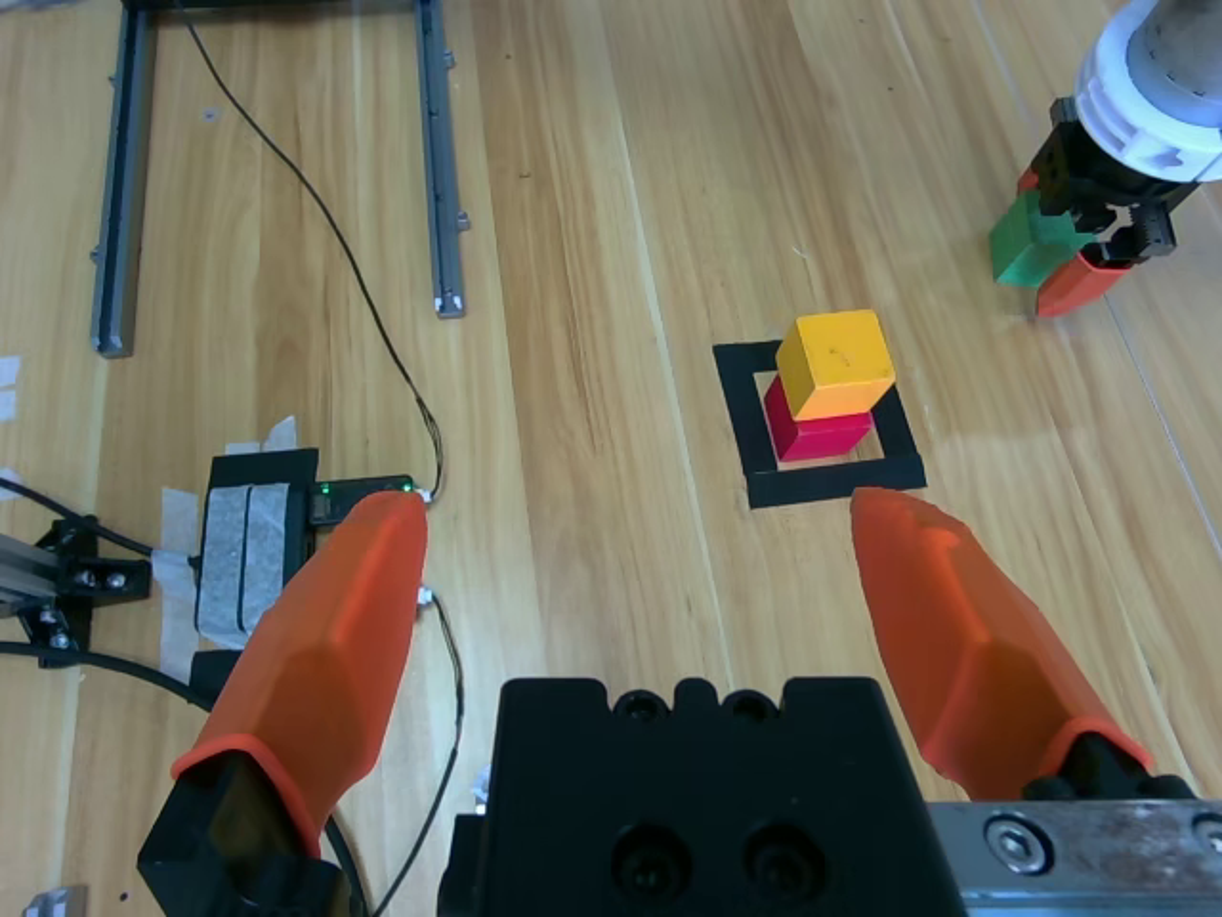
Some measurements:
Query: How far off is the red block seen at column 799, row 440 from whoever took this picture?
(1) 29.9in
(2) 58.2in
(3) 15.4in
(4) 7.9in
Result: (3) 15.4in
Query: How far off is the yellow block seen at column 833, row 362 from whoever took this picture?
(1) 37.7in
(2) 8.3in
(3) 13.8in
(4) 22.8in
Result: (3) 13.8in
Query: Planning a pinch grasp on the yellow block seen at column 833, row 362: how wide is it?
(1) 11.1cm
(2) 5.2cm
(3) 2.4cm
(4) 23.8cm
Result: (2) 5.2cm
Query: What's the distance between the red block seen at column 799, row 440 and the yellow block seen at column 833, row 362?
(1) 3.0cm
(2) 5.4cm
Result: (2) 5.4cm
